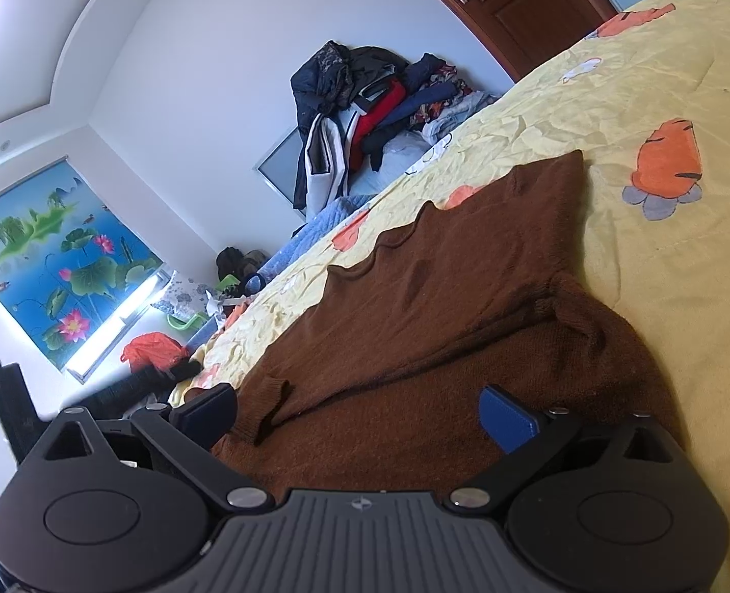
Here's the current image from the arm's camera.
- So how far away from us is the plain brown sweater near <467, 284> in this picture? [meters]
- Roughly 0.22 meters from the viewpoint.
- Identify the one closer to the camera: the point at <103, 95> or the point at <260, 5>.
- The point at <260, 5> is in front.
- How far from the camera would you say the point at <194, 222> is? [meters]
- Estimated at 3.00 meters.
